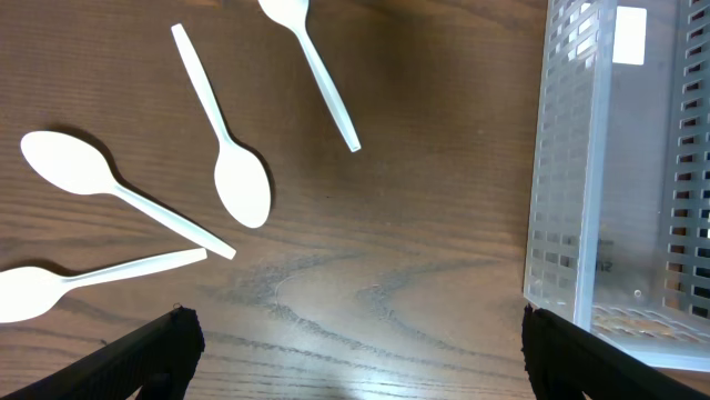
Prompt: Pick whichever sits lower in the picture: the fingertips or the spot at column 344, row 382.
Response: the spot at column 344, row 382

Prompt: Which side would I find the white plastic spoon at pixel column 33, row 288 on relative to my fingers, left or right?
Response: left

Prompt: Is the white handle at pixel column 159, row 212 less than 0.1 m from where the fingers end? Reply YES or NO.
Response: NO

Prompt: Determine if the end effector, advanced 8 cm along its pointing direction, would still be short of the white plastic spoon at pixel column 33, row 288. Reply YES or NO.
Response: YES

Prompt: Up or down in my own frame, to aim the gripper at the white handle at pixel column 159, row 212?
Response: down

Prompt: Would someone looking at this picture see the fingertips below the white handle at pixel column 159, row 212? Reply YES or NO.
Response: YES

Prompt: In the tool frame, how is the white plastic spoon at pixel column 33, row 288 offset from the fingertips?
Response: left 0.245 m, then down 0.105 m, then forward 0.141 m

